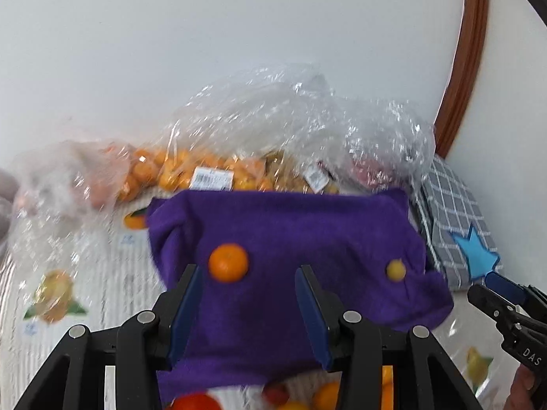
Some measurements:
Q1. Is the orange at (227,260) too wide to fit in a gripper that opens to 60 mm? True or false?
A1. false

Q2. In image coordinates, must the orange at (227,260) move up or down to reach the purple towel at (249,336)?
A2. down

